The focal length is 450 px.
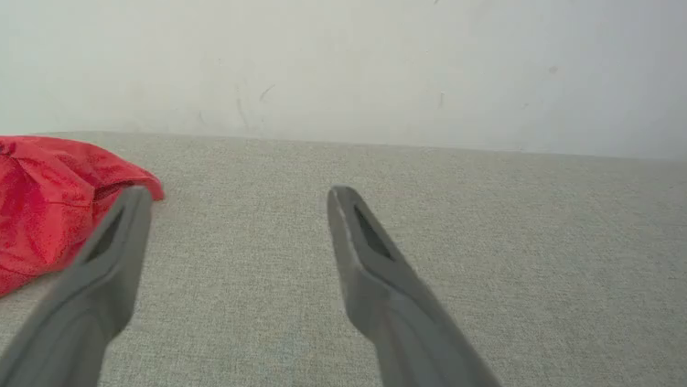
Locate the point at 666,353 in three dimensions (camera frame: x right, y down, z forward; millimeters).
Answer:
(176, 88, 279)

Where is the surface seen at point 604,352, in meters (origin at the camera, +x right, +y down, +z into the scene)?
(0.141, 0.087, 0.275)

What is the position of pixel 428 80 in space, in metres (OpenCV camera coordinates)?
(0.107, -0.147, 0.596)

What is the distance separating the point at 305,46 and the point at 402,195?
0.273 meters

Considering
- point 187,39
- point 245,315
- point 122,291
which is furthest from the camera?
point 187,39

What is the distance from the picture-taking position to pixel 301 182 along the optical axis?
0.393 metres

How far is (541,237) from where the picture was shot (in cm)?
35.6

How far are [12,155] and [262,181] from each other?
19.7 centimetres

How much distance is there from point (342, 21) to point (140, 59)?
0.272 metres

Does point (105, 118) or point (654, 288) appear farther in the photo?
point (105, 118)

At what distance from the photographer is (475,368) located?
6.7 centimetres

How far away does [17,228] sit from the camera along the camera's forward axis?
253 mm

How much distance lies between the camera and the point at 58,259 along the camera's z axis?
0.852 ft

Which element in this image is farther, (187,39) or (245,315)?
(187,39)

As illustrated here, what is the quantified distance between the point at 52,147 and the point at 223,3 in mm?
324

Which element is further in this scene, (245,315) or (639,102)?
(639,102)

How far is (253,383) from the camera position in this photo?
0.232m

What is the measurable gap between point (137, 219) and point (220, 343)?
0.181 meters

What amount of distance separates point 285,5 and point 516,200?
34.0 cm

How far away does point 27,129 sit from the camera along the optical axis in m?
0.606

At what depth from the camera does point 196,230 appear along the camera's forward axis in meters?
0.323

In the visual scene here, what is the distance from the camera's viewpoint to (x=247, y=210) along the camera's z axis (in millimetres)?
348

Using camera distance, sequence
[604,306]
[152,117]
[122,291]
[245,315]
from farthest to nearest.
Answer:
[152,117] → [604,306] → [245,315] → [122,291]
